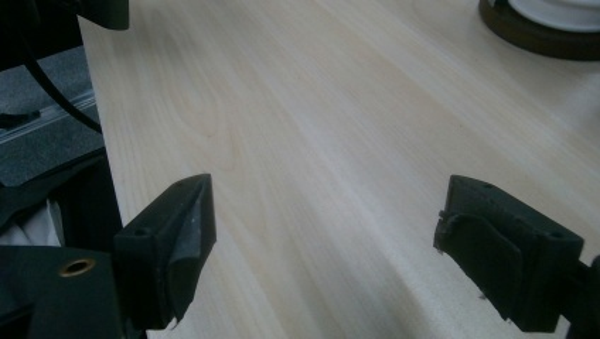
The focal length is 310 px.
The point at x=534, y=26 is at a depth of 19.4 cm.
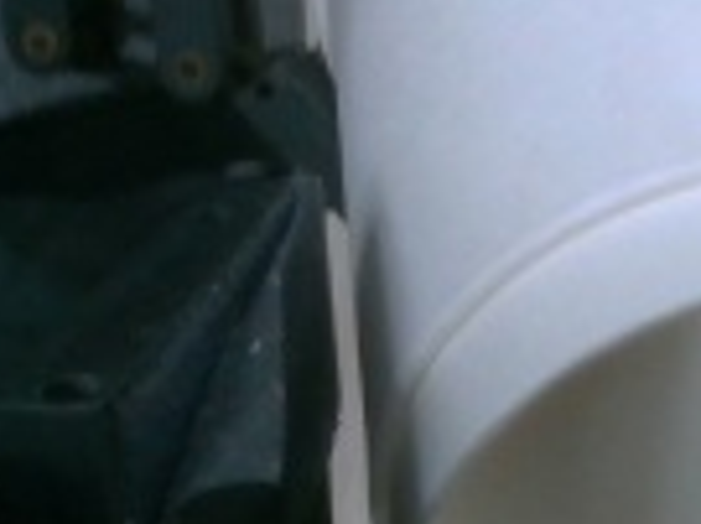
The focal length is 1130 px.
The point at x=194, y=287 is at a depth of 8.1 cm.
